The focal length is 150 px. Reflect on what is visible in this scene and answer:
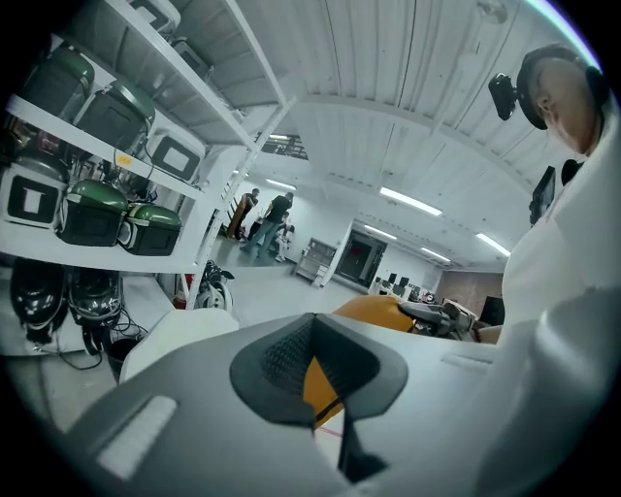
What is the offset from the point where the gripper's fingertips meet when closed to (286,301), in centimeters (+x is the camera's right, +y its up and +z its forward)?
(-44.5, -93.6, 230.6)

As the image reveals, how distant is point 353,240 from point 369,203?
1.923m

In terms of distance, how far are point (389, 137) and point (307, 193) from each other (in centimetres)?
339.7

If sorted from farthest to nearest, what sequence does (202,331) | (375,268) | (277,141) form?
(375,268) → (277,141) → (202,331)

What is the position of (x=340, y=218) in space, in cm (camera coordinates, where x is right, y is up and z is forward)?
(88.3, 80.3, 451.9)

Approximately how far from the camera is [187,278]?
0.894m

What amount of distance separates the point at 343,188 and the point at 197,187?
3698 mm

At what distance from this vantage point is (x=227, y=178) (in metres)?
1.151

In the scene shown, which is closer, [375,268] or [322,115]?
[322,115]

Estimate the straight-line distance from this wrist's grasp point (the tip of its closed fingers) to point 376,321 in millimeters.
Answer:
165

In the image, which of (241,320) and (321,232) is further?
(321,232)

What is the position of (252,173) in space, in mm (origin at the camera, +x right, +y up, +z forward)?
(-2286, 2748, 5107)

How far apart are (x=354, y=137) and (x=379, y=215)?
308.9 cm

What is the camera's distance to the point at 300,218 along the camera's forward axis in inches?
186.08

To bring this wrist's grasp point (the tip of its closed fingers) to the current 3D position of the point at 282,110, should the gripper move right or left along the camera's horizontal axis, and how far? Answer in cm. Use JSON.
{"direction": "left", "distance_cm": 22.0}

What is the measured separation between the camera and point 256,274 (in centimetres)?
259.5

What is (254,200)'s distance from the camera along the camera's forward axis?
4164 millimetres

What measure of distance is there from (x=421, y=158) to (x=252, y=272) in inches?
131.25

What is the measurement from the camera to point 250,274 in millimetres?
2436

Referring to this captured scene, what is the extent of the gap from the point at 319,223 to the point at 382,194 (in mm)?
2087

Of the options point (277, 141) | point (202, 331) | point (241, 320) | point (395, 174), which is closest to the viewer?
point (202, 331)

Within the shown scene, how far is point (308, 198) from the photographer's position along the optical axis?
479.3cm

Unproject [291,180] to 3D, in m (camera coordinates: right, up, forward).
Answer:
(-0.691, 2.178, 4.692)

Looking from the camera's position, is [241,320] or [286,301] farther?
[286,301]

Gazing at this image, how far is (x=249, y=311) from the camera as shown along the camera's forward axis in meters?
1.672

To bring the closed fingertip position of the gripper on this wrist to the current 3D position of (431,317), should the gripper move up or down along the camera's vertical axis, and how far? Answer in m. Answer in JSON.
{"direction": "down", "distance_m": 0.081}

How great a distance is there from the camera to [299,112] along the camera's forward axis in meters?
1.670
